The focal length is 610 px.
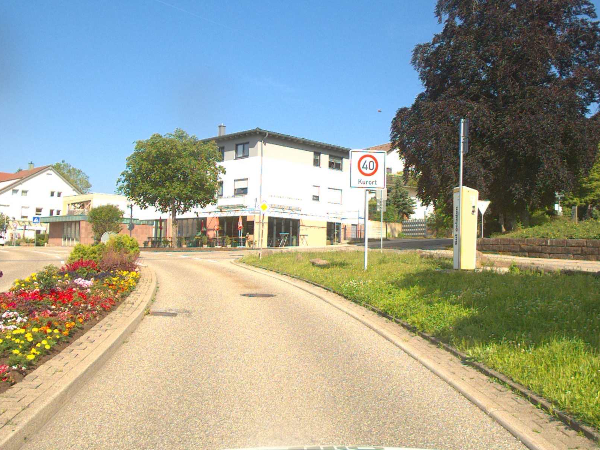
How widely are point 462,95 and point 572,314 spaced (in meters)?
28.7

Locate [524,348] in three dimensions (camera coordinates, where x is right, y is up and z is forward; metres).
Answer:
(2.37, -1.24, 6.39)

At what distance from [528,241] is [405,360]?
81.7ft

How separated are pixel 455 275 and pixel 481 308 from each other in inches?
140

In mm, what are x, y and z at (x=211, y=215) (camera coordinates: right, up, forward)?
(-7614, 772, 52189)

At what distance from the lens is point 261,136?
159ft

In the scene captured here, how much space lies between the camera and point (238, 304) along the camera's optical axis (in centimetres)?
1181

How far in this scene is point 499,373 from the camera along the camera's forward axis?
592cm

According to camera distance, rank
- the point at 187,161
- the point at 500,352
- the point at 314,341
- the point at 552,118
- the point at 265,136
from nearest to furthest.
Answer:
the point at 500,352 → the point at 314,341 → the point at 552,118 → the point at 187,161 → the point at 265,136

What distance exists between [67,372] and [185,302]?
6.48 meters

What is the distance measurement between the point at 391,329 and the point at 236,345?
95.4 inches

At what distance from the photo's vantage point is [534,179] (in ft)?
109

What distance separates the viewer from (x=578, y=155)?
110 feet

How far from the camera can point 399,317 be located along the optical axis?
31.3 ft

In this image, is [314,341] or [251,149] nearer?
[314,341]

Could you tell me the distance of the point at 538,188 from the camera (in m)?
33.6

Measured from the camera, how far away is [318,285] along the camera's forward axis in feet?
51.3

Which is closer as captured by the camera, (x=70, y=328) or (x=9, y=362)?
(x=9, y=362)

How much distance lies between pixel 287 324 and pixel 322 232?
43863 millimetres

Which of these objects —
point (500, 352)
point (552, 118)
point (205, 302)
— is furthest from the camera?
point (552, 118)

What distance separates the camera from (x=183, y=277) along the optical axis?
18.9 metres

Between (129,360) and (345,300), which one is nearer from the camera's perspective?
(129,360)

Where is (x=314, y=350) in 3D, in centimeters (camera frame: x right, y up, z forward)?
(17, -148, 753)
